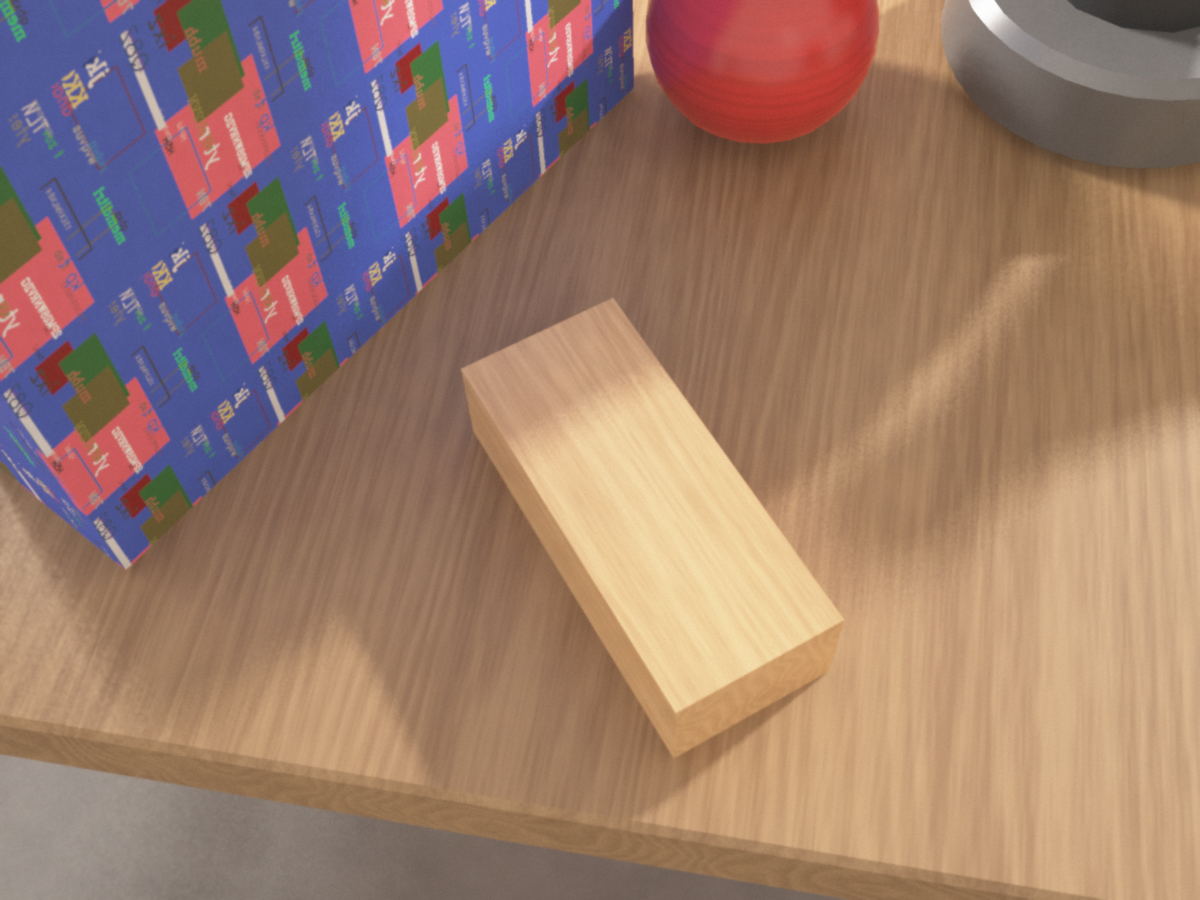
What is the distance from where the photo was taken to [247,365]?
35.0 cm

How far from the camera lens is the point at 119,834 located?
110.6cm

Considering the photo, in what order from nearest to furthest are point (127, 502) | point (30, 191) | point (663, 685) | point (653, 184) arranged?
point (30, 191) → point (663, 685) → point (127, 502) → point (653, 184)

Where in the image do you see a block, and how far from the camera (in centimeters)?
(650,526), 32.5 centimeters

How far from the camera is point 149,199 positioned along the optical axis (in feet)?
0.956

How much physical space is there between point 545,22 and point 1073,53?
0.481 feet

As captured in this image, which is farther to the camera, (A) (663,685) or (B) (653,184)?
(B) (653,184)

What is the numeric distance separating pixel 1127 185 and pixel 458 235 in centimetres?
19.5

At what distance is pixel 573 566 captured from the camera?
0.332 m

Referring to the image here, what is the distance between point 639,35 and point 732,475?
0.183 m

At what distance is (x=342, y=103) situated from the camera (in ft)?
1.068

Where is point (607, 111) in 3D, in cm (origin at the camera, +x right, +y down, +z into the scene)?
(0.2, -10.3, 43.1)

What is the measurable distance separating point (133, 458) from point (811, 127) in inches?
8.13

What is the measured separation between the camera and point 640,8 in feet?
1.498

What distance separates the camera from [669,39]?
390 mm

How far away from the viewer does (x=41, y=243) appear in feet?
0.898

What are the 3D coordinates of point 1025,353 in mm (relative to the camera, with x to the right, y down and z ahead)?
(115, -26, 382)

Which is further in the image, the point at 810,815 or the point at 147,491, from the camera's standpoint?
the point at 147,491
